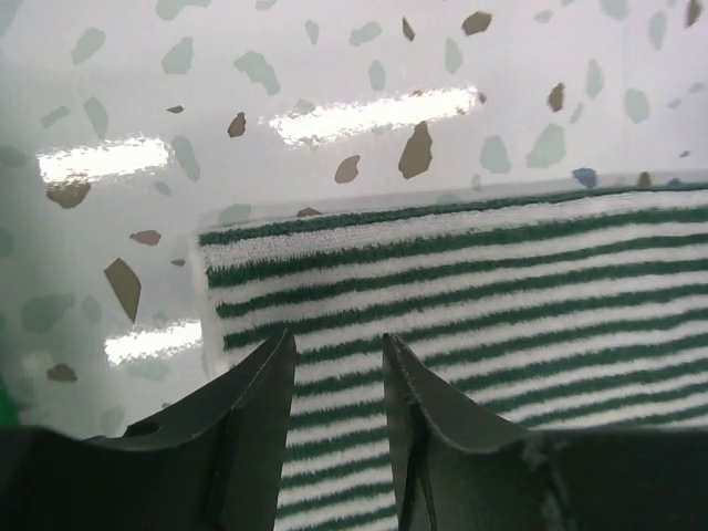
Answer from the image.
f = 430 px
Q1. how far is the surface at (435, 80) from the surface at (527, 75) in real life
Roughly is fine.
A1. Best guess: 0.05 m.

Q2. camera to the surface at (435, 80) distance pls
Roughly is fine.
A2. Looks like 0.19 m.

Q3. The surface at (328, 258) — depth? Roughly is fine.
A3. Approximately 0.19 m.

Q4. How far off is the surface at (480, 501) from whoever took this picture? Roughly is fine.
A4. Somewhere near 0.04 m.

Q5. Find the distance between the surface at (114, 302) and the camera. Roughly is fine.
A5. I'd estimate 0.18 m.

